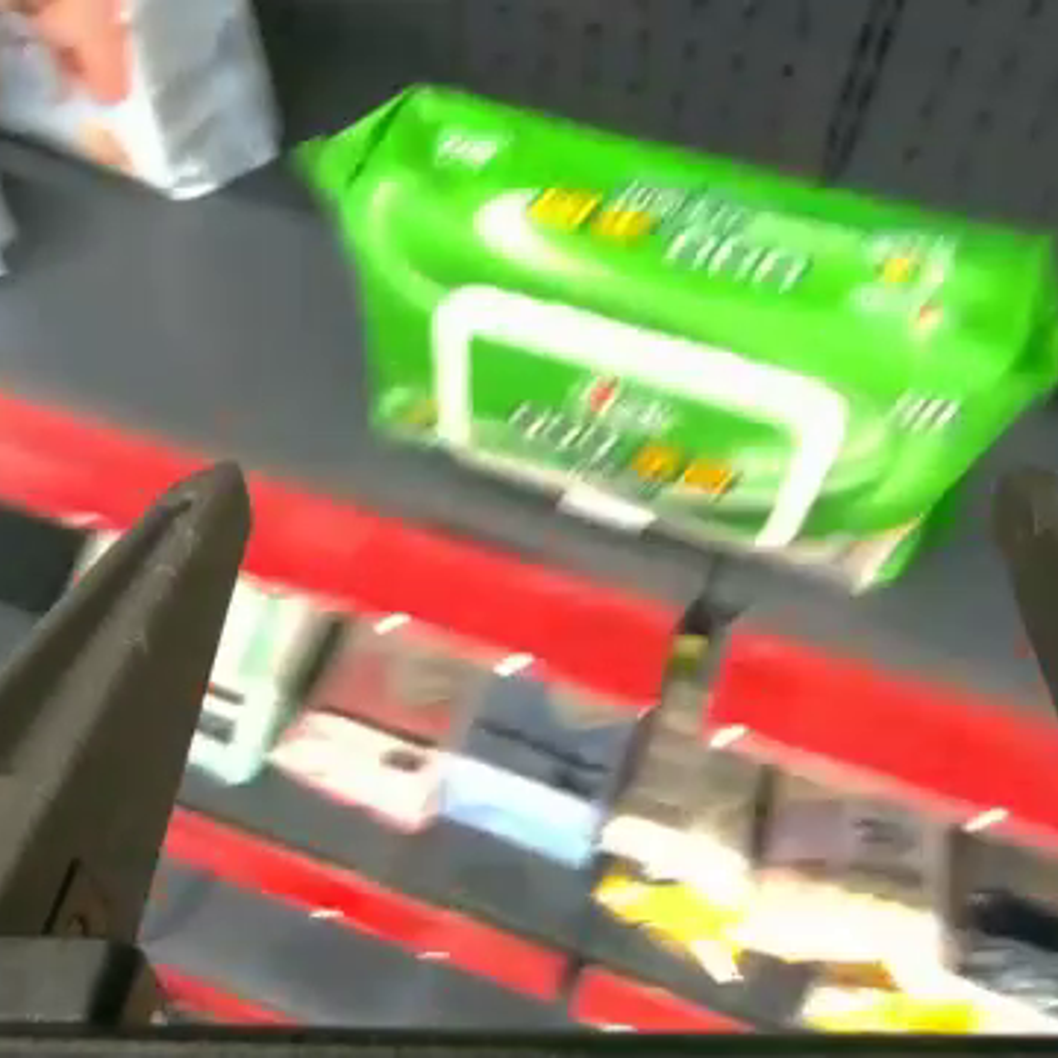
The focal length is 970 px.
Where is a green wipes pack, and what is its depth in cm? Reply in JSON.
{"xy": [692, 324], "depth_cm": 25.3}
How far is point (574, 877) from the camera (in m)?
0.668
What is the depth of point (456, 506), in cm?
33.1
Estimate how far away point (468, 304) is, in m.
0.271
